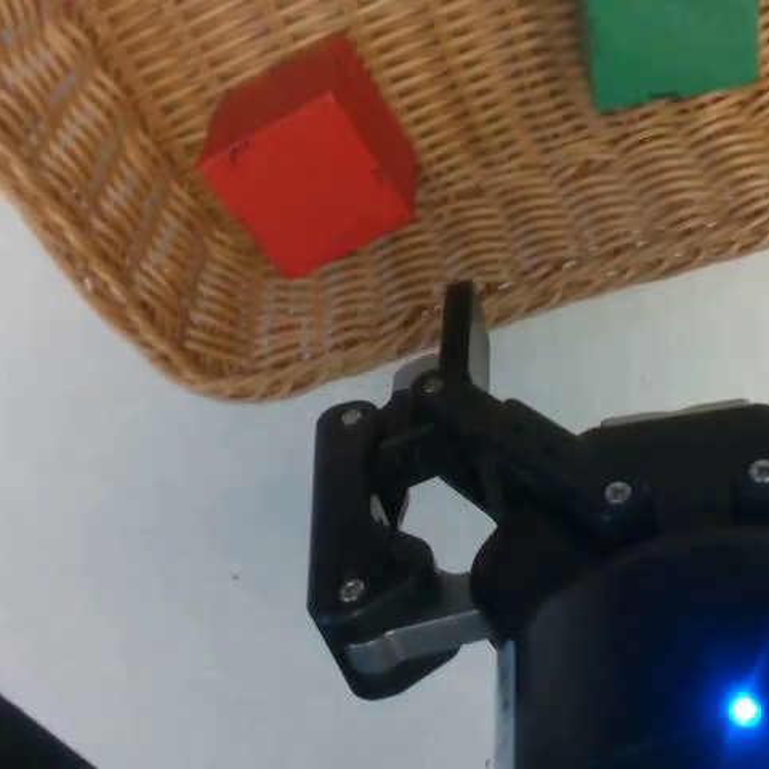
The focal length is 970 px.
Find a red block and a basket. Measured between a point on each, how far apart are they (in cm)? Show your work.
Red block: at (313, 156), depth ≈ 29.7 cm
Basket: at (527, 242), depth ≈ 35.1 cm
Difference across the image ≈ 6.8 cm
Depth difference = 35.1 - 29.7 = 5.4 cm
Distance = sqrt(difference across the image^2 + depth difference^2) = sqrt(6.8^2 + 5.4^2) = 8.7 cm
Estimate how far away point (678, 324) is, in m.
0.42
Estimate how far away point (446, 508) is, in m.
0.49
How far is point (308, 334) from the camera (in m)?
0.37
